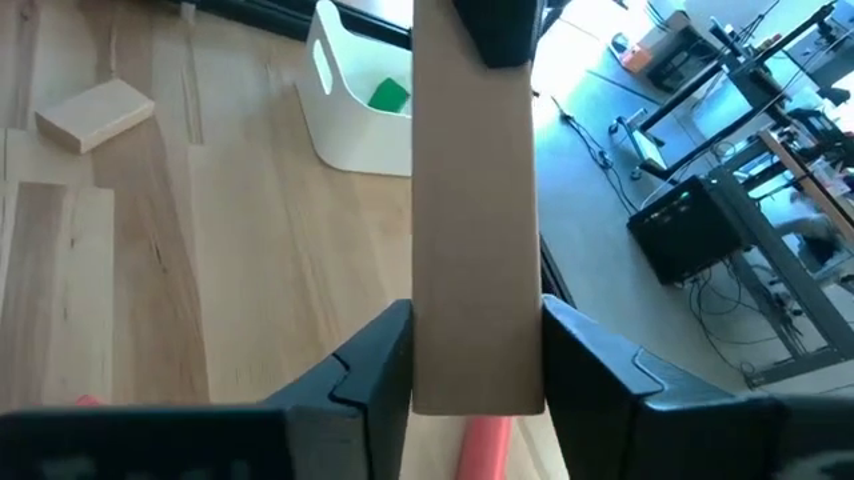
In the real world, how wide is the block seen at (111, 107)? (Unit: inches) 1.4
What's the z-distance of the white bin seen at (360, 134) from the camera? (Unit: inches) 14.4
